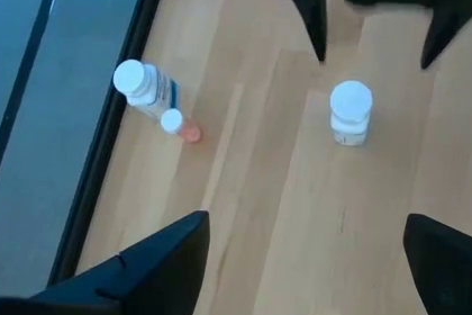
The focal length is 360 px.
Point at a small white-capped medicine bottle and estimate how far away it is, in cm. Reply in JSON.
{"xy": [351, 98], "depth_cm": 34.1}
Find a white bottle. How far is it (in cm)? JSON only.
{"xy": [148, 88], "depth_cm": 41.3}
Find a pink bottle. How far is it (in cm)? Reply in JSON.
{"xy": [180, 126], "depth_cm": 40.6}
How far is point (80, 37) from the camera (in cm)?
159.9
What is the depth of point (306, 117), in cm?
43.6
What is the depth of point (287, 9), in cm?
46.7
